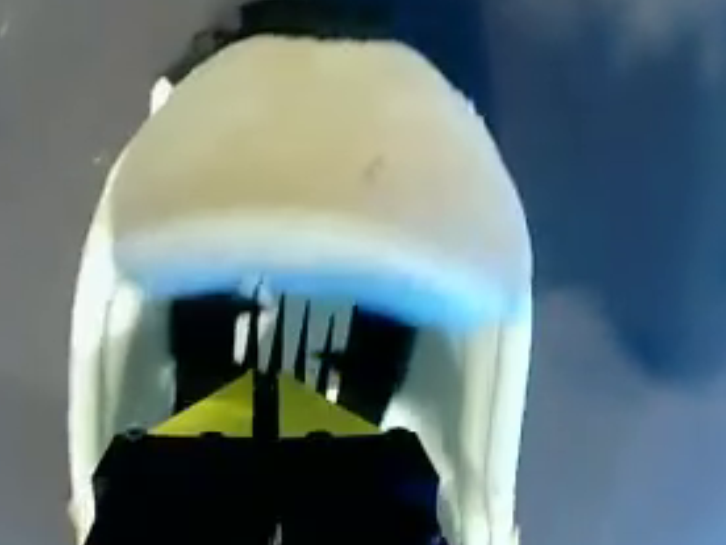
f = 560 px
- Which sits closer to the camera, the spot at pixel (708,419) or the spot at pixel (185,369), in this frame?
(a) the spot at pixel (708,419)
(b) the spot at pixel (185,369)
- (b)
- Which sits closer to the camera, the spot at pixel (661,164) or the spot at pixel (314,367), in this frame?
(a) the spot at pixel (314,367)
(b) the spot at pixel (661,164)
- (a)
- Between the spot at pixel (314,367) and the spot at pixel (661,164), what's the distance?
(a) 7.1cm
(b) 26.2cm
(c) 13.6cm
- (c)
- What is the direct line distance between the spot at pixel (708,419) and the spot at pixel (456,25)?
(a) 93.5cm
(b) 34.6cm
(c) 56.9cm
(d) 21.1cm
- (d)
- From this vantage point, how far off is the spot at pixel (456,25)?
(a) 8.3cm
(b) 28.0cm
(c) 4.5cm
(d) 15.2cm
- (d)
- how far between the spot at pixel (3,198) and the spot at pixel (495,64)
(a) 36.0cm
(b) 7.7cm
(c) 78.1cm
(d) 16.6cm
- (d)
- Tell me the distance from the viewpoint to the spot at pixel (3,198).
(a) 7.7cm
(b) 15.6cm
- (b)
